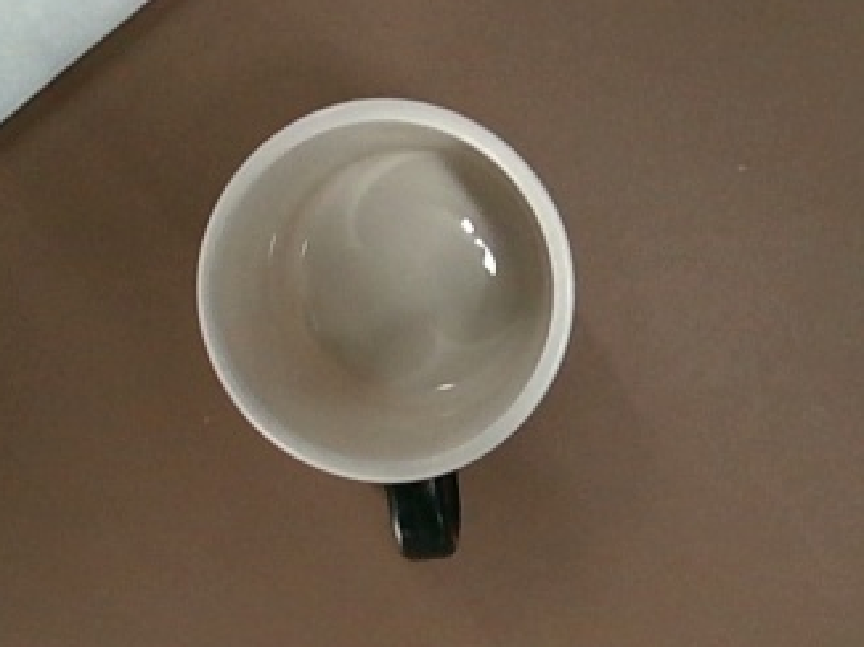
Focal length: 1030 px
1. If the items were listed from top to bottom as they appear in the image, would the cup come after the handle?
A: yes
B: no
B
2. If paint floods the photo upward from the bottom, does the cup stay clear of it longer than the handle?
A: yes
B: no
A
